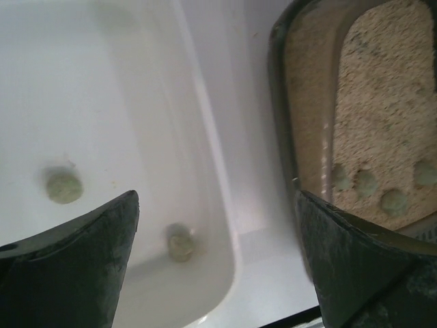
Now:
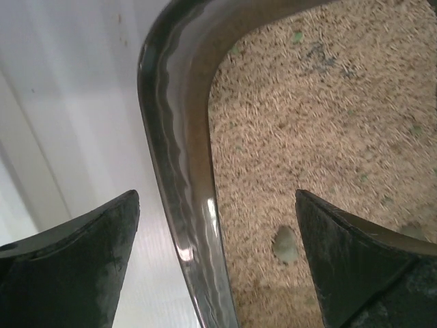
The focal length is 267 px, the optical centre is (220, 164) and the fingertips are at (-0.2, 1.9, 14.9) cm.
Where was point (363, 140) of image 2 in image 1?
[388, 99]
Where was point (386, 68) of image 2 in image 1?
[401, 48]
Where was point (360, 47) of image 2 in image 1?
[384, 34]
